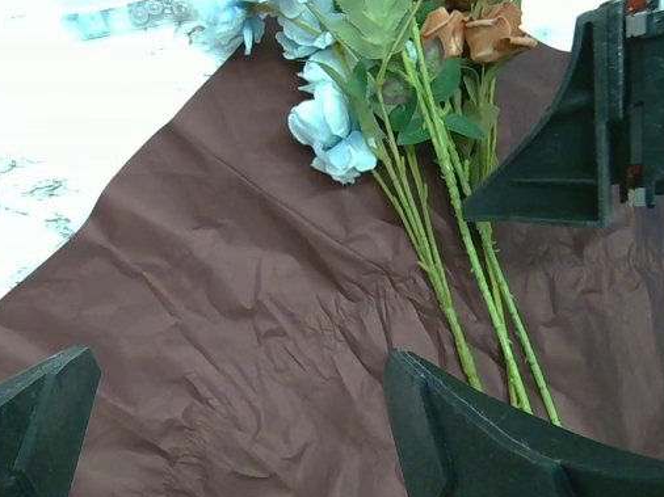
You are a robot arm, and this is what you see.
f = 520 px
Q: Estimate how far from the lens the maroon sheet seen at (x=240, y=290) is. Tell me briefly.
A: 33.2 cm or so.
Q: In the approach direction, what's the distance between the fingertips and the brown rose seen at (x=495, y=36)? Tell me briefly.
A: Looks like 28.6 cm.
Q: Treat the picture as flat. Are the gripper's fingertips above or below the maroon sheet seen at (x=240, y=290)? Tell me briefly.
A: The gripper's fingertips appear below the maroon sheet seen at (x=240, y=290) in the picture.
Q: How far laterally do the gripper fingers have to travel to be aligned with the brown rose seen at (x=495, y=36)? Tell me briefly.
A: About 17.0 cm right, I think.
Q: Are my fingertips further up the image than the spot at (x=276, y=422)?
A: Yes.
